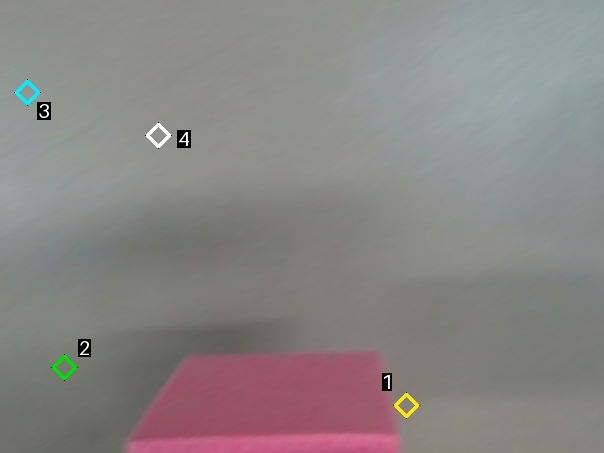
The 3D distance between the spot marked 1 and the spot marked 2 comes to 17.8 cm.
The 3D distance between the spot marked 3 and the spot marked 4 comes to 6.7 cm.
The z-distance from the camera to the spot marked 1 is 30.1 cm.
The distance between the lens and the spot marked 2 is 31.3 cm.
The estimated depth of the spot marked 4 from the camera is 29.5 cm.
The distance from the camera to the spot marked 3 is 29.8 cm.
